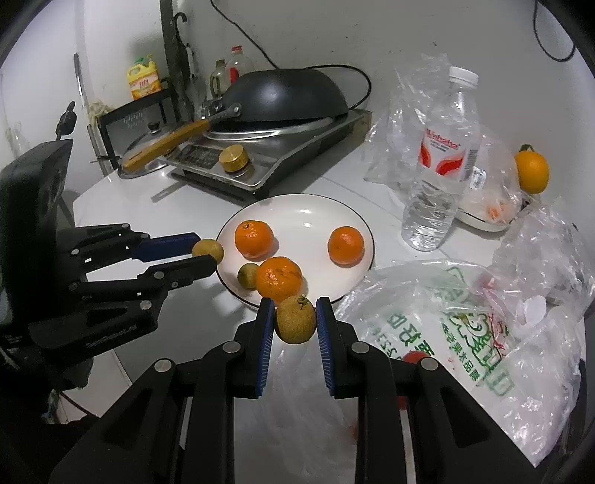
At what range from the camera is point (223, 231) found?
0.870 ft

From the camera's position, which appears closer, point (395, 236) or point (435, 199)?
point (435, 199)

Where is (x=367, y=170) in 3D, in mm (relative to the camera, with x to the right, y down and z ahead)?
(134, -134, 393)

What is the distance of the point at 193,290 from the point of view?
24.4 centimetres

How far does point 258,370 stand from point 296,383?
12.2 centimetres

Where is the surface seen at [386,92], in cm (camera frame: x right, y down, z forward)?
(23.0, -37.9, 45.3)

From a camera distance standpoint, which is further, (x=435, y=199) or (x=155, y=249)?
(x=435, y=199)

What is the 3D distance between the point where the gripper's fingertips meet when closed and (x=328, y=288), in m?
0.108

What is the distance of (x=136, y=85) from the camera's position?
24.94 inches

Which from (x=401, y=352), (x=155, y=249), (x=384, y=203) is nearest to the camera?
(x=155, y=249)

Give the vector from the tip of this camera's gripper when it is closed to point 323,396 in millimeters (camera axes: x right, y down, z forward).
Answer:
(23, 90, 29)

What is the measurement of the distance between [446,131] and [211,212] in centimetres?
34.0

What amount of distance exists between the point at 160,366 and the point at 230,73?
0.721 metres

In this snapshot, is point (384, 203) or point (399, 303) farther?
point (384, 203)

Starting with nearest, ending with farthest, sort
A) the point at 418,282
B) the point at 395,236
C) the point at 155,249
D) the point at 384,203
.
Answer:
the point at 155,249
the point at 418,282
the point at 395,236
the point at 384,203

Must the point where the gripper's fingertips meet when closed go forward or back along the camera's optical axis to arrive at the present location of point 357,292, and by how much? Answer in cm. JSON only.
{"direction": "forward", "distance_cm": 4.4}

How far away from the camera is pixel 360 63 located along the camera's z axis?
43.7 cm

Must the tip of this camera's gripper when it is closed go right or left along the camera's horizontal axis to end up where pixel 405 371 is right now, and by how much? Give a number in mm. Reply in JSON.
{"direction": "right", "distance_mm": 39}

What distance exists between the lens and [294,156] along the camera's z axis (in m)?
0.333

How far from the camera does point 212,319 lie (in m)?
0.218

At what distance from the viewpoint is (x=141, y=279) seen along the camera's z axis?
0.386 feet

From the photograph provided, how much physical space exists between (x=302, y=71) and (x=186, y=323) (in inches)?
19.27

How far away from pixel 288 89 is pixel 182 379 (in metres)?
0.454

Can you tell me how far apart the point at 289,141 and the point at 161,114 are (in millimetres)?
1019

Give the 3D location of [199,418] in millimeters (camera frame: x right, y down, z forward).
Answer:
(-25, 47, 44)

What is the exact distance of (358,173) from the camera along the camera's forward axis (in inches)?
16.22

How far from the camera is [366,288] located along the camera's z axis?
17.3 centimetres
